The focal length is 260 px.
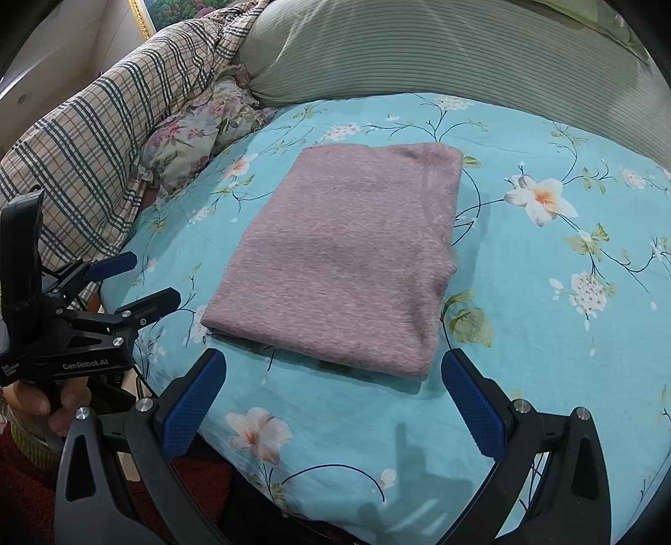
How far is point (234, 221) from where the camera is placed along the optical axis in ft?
1.289

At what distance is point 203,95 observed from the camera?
539 millimetres

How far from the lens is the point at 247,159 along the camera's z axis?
0.526m

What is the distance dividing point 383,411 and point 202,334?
0.685 ft

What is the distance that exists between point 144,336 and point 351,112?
1.890 feet

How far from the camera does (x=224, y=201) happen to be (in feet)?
1.445

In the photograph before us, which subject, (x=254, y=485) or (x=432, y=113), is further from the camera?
(x=432, y=113)

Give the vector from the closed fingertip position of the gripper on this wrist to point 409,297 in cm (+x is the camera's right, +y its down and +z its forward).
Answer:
(5.9, -2.1, 6.9)

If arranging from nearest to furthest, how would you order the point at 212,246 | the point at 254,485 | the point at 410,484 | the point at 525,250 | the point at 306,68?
1. the point at 410,484
2. the point at 254,485
3. the point at 525,250
4. the point at 212,246
5. the point at 306,68

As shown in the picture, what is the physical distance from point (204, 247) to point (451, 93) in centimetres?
57.4

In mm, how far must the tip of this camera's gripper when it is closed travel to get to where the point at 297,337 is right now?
78

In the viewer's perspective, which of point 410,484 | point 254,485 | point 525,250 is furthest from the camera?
point 525,250

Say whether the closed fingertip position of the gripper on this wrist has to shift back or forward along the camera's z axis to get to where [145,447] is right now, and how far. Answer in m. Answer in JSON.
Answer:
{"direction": "back", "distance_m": 0.083}

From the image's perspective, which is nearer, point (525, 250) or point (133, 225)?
point (525, 250)

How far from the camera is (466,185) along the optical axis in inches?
12.07

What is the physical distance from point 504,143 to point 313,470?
509 millimetres

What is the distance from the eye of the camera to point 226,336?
9.96 inches

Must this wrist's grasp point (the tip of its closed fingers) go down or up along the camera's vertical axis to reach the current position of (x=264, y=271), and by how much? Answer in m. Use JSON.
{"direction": "up", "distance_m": 0.043}

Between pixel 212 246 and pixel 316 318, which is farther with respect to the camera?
pixel 212 246

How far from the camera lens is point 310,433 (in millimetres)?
180

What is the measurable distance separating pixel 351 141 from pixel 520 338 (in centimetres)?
41.7

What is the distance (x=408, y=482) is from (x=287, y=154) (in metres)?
0.535

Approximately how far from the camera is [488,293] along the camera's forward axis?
20.7 centimetres

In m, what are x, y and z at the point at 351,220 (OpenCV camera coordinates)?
(0.019, -0.057, 0.253)

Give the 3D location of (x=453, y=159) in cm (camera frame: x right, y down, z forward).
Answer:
(14.7, -14.3, 26.6)

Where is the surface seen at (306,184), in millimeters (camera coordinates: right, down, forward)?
(-33, -119, 315)

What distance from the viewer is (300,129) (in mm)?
511
